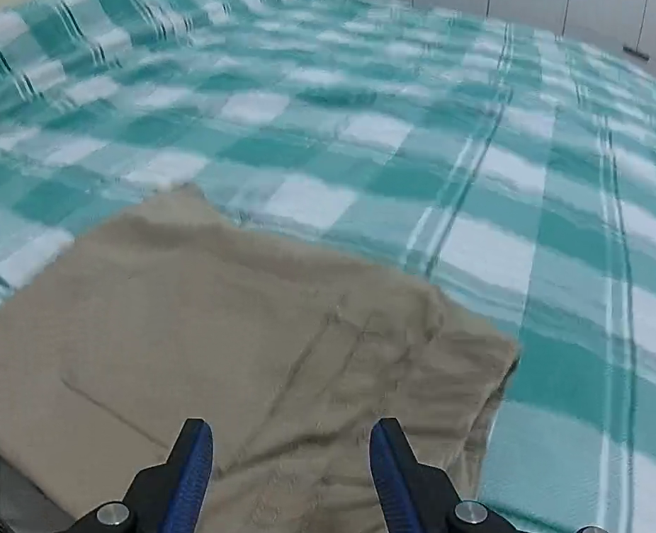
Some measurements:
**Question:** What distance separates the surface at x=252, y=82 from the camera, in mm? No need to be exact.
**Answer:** 645 mm

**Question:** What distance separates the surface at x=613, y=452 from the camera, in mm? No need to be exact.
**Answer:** 214 mm

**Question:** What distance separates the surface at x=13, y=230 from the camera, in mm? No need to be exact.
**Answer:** 368 mm

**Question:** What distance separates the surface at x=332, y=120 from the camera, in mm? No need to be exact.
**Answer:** 539 mm

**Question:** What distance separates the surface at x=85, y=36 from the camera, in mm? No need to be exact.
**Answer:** 730 mm

